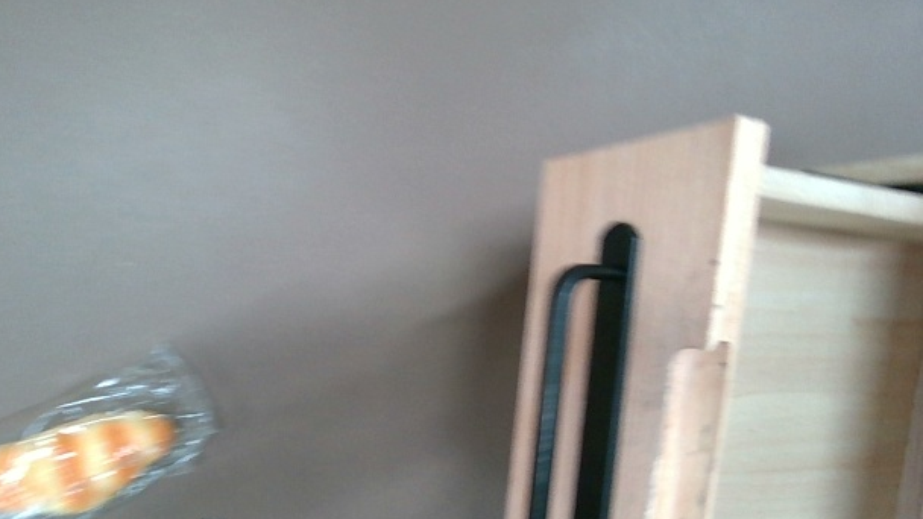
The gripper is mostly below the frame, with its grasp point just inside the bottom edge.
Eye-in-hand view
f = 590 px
Is the closest approach of the TCP's axis to the handle @ (x=548, y=428) within 4 cm?
No
Which direction, left or right, aligns the end effector with the roll @ (x=73, y=460)? Reply in plain English.
Horizontally, the roll @ (x=73, y=460) is offset from the gripper to the left.
How deep is the handle @ (x=548, y=428) relative to the fingertips, in the gripper's pointing direction? Reply in plain English.
Along the gripper's pointing direction, the handle @ (x=548, y=428) lies ahead of the fingertips by 9.3 cm.
how far forward must the claw go to be level with the roll @ (x=73, y=460)
Reply in plain English.
In the gripper's forward direction, the gap from the tips to the roll @ (x=73, y=460) measures 21.7 cm.
